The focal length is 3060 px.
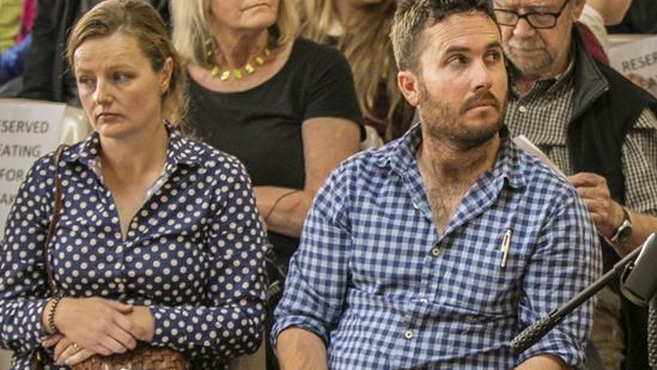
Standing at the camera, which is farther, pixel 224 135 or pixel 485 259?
pixel 224 135

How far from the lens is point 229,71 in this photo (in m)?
8.43

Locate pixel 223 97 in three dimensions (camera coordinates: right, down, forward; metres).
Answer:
(-0.29, -0.24, 8.34)

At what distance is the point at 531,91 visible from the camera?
7814mm

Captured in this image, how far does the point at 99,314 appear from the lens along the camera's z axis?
6.57 meters

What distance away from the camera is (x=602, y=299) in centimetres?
753

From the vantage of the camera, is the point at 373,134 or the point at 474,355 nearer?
the point at 474,355

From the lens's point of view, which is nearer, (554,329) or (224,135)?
(554,329)

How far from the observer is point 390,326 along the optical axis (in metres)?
6.31

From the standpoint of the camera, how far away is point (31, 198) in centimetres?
690

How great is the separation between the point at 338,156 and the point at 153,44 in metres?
1.14

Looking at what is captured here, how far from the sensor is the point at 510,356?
6.22m

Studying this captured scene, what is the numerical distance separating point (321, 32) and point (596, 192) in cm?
243

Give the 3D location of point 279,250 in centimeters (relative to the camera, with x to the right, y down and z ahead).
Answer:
(-13, 18, 815)

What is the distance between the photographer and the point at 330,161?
26.4 ft

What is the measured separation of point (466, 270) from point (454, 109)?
13.4 inches

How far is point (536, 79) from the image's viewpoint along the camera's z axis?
7.83 metres

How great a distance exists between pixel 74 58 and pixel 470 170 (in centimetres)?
110

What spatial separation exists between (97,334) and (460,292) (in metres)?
0.84

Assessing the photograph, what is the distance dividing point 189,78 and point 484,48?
2252 mm

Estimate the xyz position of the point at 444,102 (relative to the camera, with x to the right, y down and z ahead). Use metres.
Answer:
(0.24, -0.17, 6.33)
